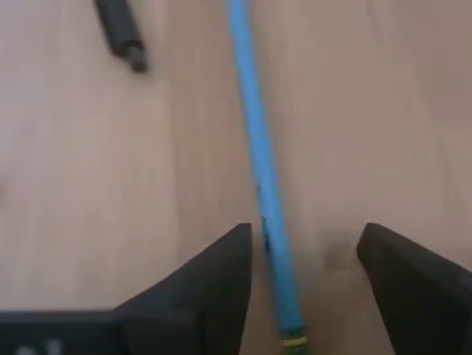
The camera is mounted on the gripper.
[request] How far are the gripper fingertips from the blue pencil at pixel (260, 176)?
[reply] About 2.9 cm
